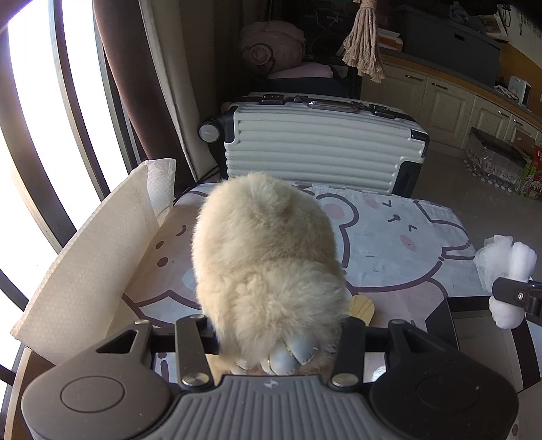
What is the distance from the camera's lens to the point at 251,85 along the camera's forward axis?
659mm

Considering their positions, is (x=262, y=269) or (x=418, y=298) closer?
(x=262, y=269)

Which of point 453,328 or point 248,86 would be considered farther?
point 248,86

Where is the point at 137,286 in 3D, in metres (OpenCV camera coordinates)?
(-0.249, 0.072, 0.425)

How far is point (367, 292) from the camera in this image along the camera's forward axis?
1.297 feet

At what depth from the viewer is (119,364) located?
0.061m

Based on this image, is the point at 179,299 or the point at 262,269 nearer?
the point at 262,269

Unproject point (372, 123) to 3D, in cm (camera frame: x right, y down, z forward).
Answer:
(22.3, -27.2, 47.0)

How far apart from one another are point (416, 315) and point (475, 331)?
134 millimetres

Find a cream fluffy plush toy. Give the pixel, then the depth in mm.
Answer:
[267,264], 103 mm

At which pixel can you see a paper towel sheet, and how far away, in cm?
[88, 250], 31.6 cm

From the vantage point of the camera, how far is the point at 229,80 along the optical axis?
678 millimetres

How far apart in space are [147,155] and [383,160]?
1.823 feet

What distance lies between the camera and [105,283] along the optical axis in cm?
35.3

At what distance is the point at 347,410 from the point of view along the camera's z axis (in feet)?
0.161

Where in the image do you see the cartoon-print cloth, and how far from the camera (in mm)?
(400, 244), 470 mm

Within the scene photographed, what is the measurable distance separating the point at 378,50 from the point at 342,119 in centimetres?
18.0

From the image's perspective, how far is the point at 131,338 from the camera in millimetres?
82

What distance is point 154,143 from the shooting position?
19.57 inches

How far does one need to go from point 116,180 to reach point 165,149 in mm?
151
